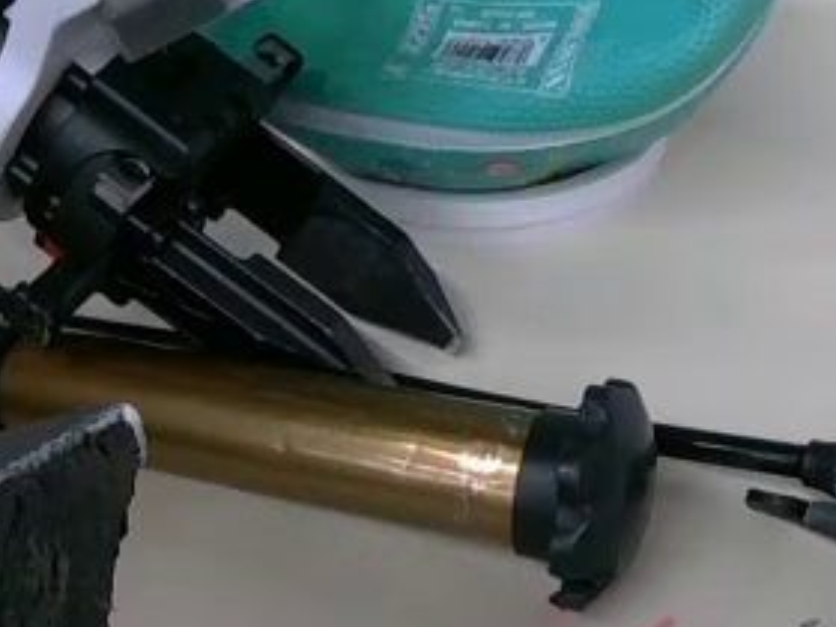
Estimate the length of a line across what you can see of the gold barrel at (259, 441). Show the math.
Physical size ~ 2.8 cm
Endpoints: (250, 490), (275, 367)
Size in pixels = sqrt((275 - 250)**2 + (490 - 367)**2) = 126 px
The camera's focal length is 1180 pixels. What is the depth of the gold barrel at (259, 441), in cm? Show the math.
Distance = focal length * physical size / size in pixels = 1180 * 2.8 / 126 = 26.2 cm
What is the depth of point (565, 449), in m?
0.233
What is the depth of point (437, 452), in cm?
24.4
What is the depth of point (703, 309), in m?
0.302
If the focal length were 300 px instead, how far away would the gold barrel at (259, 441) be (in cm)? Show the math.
Distance = focal length * physical size / size in pixels = 300 * 2.8 / 126 = 6.7 cm
